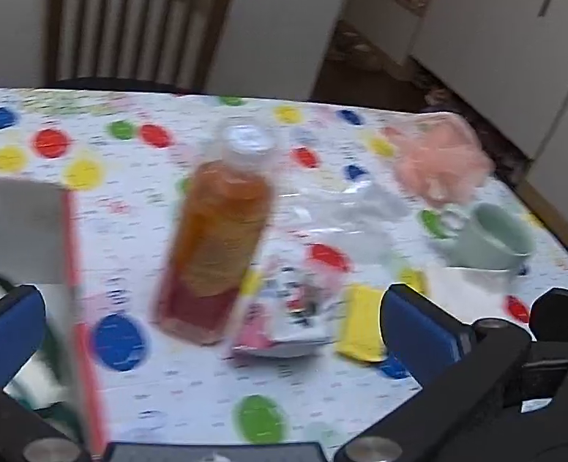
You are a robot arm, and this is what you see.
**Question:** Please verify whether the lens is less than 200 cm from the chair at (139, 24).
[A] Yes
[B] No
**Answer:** A

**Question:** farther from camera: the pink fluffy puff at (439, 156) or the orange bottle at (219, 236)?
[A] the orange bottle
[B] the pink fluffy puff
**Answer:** B

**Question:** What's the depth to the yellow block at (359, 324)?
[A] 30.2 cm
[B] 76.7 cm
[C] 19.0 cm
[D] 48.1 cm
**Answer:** D

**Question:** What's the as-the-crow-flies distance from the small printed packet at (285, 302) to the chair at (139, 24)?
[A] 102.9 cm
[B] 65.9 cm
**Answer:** A

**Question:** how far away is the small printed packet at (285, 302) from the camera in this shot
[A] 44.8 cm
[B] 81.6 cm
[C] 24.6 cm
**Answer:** A

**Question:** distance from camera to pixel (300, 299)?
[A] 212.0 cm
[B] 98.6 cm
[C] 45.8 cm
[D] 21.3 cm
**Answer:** C

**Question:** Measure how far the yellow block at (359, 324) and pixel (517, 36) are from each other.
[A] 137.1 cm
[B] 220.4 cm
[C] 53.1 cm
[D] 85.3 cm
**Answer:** B

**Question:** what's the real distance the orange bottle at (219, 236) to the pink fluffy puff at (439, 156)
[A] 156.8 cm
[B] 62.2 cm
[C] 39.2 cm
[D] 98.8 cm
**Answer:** C

